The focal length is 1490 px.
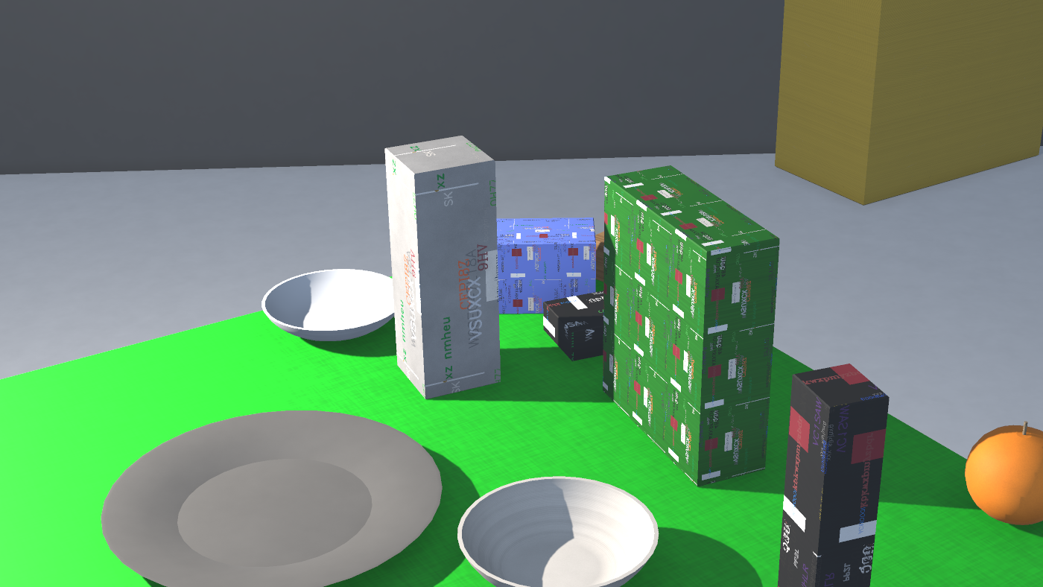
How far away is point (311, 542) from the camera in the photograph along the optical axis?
3.531ft

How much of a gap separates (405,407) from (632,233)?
0.826ft

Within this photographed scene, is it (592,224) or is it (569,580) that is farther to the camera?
(592,224)

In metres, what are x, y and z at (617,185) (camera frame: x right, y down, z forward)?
(0.075, -0.085, 1.176)

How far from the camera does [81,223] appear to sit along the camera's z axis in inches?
155.84

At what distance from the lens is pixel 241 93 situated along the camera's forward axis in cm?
422.4

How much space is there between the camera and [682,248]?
42.89 inches

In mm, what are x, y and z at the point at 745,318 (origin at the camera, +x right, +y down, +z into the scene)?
(164, 18, 1094)

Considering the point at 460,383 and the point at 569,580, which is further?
the point at 460,383

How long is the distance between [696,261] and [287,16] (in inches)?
127.73

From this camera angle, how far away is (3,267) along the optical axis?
371.3 centimetres

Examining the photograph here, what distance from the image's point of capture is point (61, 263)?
3728mm

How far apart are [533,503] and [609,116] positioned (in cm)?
328.2

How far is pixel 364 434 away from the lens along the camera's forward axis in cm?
119.2

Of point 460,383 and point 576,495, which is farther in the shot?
point 460,383

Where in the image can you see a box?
(444, 264)

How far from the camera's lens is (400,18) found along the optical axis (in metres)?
4.148

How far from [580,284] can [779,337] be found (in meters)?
1.969
